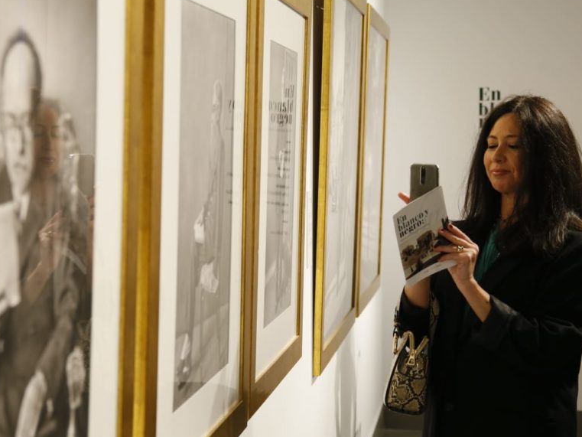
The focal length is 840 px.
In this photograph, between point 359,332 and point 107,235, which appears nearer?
point 107,235

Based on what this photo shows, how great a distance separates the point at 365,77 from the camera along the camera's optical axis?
12.8 feet

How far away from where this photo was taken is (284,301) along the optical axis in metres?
2.45

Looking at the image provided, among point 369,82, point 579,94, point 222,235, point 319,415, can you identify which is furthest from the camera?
point 579,94

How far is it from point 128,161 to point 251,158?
71 centimetres

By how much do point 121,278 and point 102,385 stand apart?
0.16 metres

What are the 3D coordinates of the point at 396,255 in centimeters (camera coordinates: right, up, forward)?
(78, -27, 620)

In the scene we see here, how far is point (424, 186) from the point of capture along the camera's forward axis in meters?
2.59

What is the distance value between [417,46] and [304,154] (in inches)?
147

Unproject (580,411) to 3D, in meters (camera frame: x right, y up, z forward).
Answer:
(2.09, -1.39, 6.09)

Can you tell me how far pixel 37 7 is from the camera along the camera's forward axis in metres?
0.94

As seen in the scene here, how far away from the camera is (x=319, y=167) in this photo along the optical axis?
9.57 feet

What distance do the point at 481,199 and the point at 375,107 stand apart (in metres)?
1.61

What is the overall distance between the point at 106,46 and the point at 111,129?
0.12 meters

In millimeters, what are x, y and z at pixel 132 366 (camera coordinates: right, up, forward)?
(-243, -228, 1283)

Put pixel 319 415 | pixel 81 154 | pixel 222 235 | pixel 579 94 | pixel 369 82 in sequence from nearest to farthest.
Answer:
pixel 81 154, pixel 222 235, pixel 319 415, pixel 369 82, pixel 579 94

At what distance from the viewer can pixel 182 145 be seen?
1.47 m

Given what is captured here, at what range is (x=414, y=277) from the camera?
8.42ft

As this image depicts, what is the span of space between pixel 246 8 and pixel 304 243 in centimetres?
108

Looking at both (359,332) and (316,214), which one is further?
(359,332)

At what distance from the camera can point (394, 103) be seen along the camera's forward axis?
6.15m

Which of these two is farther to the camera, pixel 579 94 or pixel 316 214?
pixel 579 94

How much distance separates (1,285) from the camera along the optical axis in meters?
0.89
